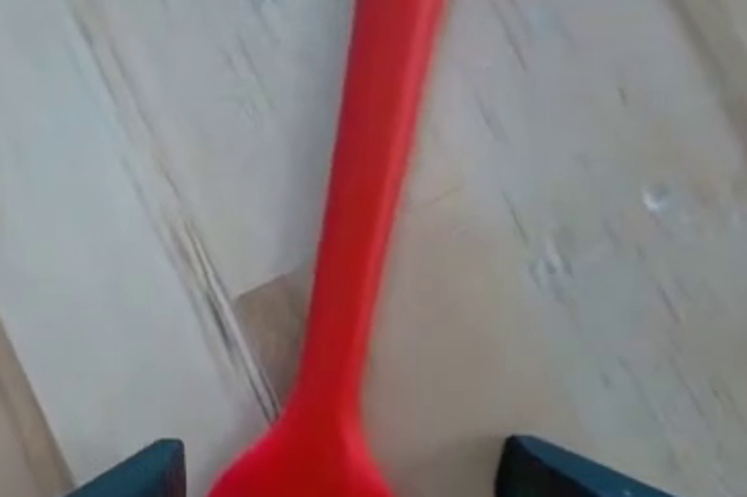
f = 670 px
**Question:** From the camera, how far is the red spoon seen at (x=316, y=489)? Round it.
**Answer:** Judging by eye, the red spoon seen at (x=316, y=489) is 11 centimetres from the camera.

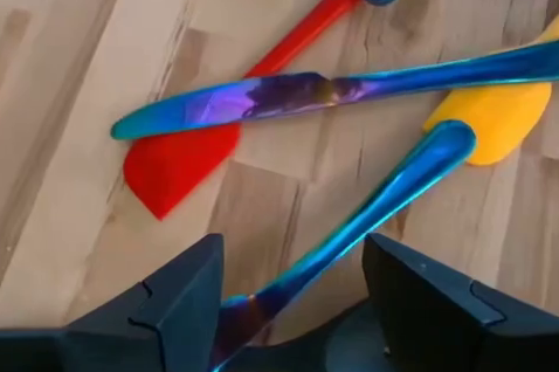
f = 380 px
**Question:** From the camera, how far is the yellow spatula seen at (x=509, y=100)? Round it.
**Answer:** Judging by eye, the yellow spatula seen at (x=509, y=100) is 18 centimetres from the camera.

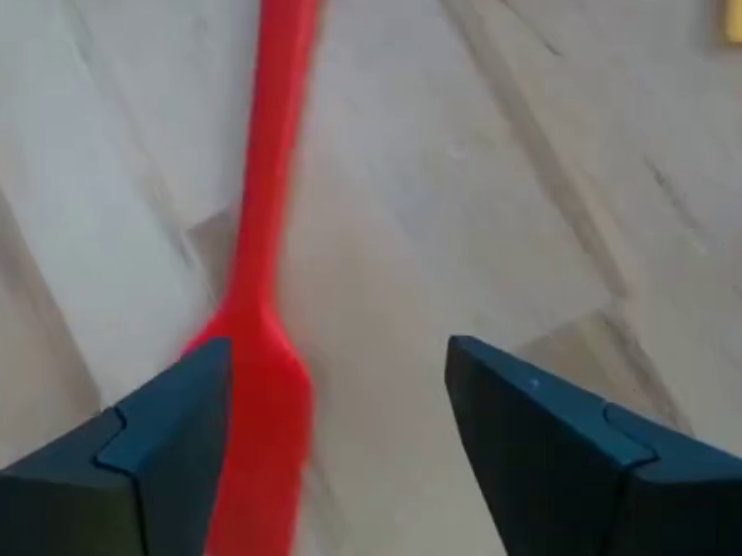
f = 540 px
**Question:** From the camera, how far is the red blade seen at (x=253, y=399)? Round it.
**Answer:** Judging by eye, the red blade seen at (x=253, y=399) is 14 centimetres from the camera.

